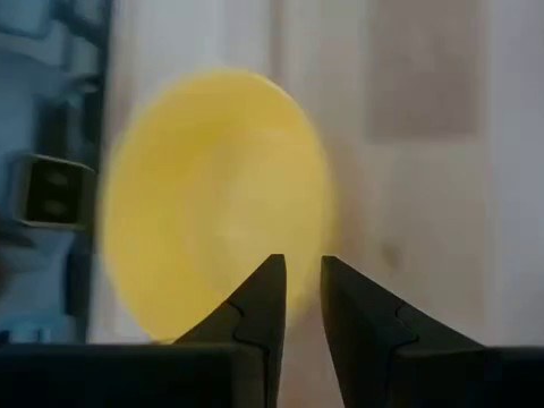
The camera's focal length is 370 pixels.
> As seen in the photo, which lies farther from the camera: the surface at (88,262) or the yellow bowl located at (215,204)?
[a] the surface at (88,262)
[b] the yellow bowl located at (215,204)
a
